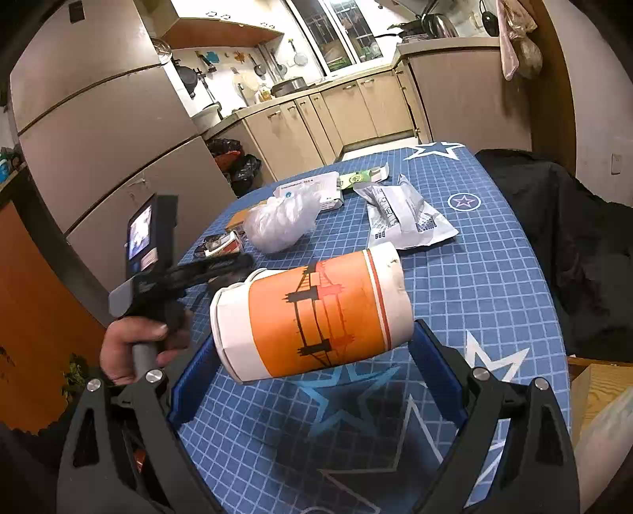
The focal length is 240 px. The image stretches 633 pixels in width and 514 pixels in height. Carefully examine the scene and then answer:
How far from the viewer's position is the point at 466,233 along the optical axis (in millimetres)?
205

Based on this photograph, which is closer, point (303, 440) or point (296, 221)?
point (303, 440)

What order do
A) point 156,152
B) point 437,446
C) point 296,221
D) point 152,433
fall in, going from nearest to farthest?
point 152,433
point 437,446
point 296,221
point 156,152

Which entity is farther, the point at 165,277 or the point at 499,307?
the point at 165,277

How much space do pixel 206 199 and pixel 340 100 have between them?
2.038 m

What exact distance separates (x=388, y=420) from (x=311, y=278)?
0.101 m

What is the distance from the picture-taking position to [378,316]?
0.312 ft

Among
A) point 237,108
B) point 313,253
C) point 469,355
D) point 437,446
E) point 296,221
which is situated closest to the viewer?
point 437,446

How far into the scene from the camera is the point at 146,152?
0.523m

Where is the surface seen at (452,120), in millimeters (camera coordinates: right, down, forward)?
(553, -582, 768)

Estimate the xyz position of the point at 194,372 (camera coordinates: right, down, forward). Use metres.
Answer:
(-0.049, 0.044, 0.079)

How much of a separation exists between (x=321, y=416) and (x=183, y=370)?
103mm

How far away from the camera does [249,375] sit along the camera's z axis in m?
0.100

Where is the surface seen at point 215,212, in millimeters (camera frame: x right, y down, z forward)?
(-356, -167, 775)

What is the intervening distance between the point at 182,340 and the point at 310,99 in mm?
2174

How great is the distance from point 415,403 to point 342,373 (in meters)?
0.057

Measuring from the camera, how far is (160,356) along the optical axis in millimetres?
172

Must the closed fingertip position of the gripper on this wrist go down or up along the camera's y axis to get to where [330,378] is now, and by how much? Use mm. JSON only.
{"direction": "down", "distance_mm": 48}

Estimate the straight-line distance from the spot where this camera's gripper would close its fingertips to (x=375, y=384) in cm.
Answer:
5.9

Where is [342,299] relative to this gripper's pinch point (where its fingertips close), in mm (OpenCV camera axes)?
(9, -21, -32)

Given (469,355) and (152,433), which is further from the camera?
(469,355)

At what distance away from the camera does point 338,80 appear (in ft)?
6.266

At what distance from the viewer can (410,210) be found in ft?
0.726

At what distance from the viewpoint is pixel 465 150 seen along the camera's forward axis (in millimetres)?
335

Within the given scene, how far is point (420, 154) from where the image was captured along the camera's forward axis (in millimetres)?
389

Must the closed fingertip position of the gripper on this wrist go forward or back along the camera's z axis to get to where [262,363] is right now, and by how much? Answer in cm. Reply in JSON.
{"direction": "back", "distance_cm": 3.2}

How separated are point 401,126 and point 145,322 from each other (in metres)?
2.566
